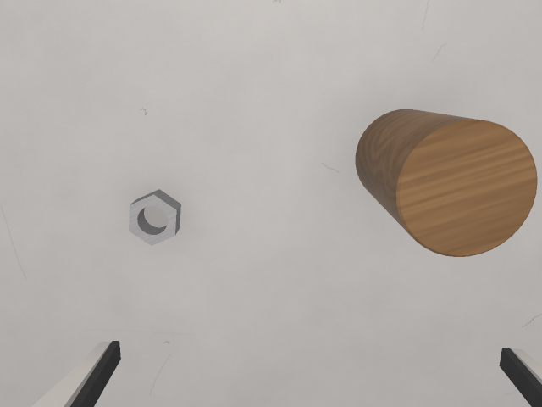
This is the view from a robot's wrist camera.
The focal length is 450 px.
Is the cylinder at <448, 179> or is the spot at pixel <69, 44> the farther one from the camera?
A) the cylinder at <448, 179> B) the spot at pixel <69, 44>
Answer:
B) the spot at pixel <69, 44>
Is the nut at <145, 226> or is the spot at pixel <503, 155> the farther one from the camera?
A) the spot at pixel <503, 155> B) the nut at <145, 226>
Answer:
B) the nut at <145, 226>
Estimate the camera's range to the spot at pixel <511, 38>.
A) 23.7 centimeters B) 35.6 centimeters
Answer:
A) 23.7 centimeters
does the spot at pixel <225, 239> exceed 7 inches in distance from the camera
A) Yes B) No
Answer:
A) Yes
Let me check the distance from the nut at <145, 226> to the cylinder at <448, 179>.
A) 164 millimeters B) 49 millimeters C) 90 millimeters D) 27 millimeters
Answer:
A) 164 millimeters
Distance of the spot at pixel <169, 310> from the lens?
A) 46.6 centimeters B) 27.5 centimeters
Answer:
B) 27.5 centimeters
